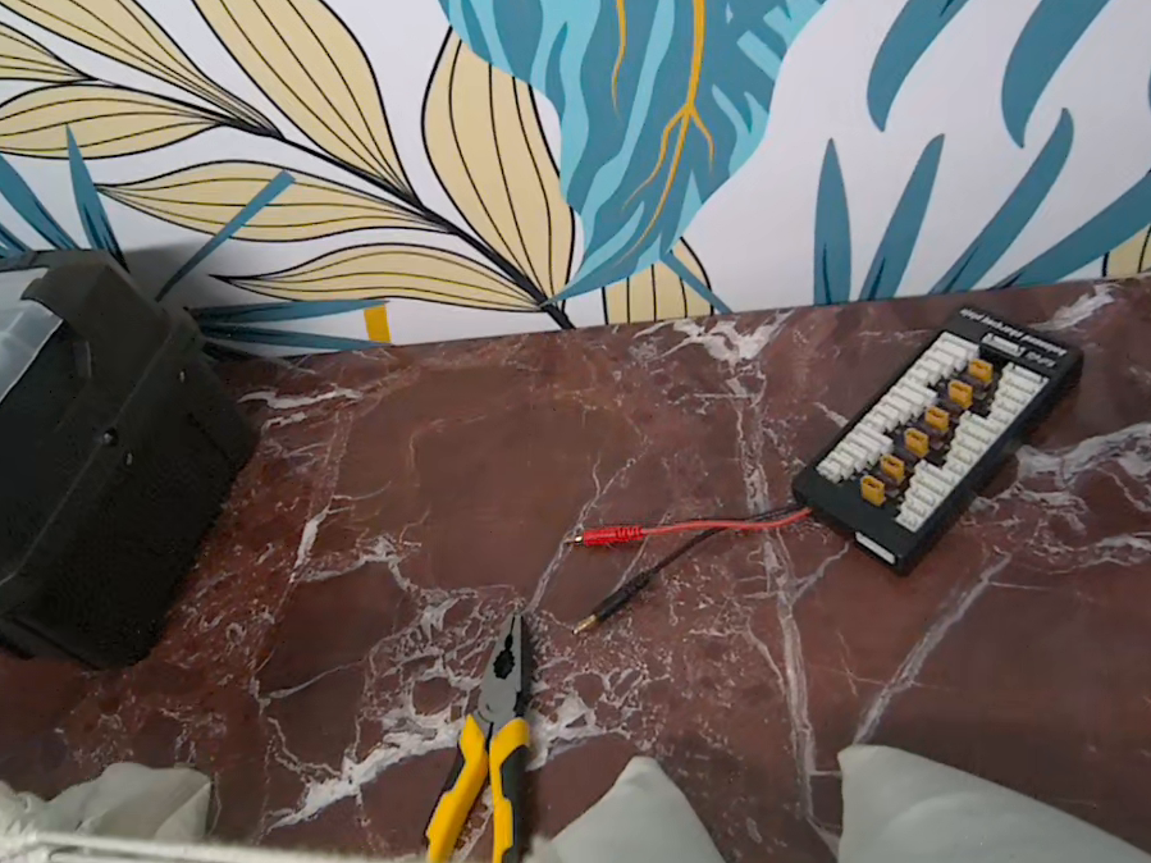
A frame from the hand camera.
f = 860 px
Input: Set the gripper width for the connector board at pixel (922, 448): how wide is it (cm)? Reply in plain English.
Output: To grasp the connector board at pixel (922, 448), the gripper must open about 6.6 centimeters.
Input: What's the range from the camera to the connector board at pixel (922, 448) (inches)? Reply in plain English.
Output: The connector board at pixel (922, 448) is at a depth of 17.0 inches.
